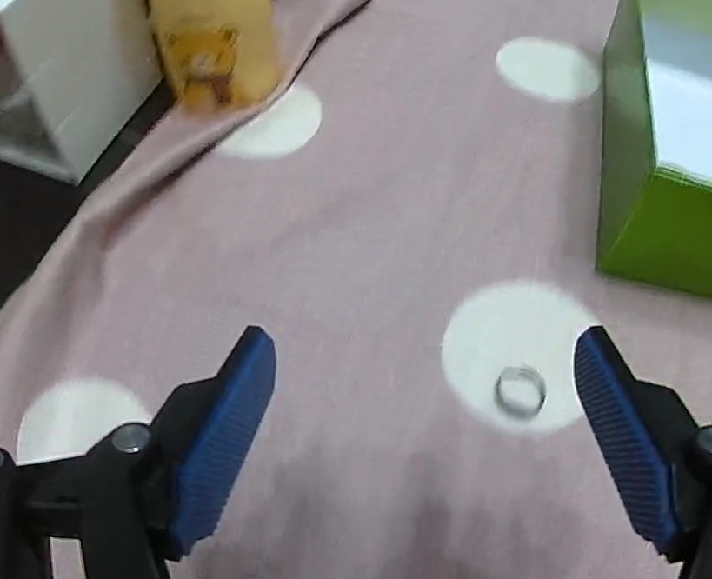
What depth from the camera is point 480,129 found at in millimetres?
284

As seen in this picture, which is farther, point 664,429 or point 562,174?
point 562,174

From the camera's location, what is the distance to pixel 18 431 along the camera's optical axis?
0.635ft

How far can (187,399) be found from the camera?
0.09 m

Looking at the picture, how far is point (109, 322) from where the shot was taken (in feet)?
0.74

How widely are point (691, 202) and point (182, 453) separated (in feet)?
0.63

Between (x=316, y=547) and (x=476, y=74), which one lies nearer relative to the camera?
(x=316, y=547)

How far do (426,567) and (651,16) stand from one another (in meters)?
0.35

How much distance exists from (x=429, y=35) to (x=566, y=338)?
232 millimetres

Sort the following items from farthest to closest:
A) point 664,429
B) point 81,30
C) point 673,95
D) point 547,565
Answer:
1. point 673,95
2. point 81,30
3. point 547,565
4. point 664,429

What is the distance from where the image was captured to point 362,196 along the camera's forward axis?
262 millimetres

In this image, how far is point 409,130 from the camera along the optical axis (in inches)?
11.23

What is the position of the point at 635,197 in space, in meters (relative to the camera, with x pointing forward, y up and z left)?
(0.190, 0.034, -0.111)

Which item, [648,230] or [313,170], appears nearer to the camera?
[648,230]

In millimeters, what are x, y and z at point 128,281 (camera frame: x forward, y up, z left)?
(238, 0, 108)

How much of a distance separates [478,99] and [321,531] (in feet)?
0.82

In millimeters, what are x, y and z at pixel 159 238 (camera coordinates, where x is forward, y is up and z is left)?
(250, 22, 97)

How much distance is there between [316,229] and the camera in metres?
0.25

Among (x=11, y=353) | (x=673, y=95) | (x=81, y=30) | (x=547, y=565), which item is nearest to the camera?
(x=547, y=565)

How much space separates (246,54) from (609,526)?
11.30 inches

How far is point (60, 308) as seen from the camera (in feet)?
0.71

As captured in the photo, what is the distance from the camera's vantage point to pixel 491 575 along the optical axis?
17.1 cm

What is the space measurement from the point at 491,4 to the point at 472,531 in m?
0.36
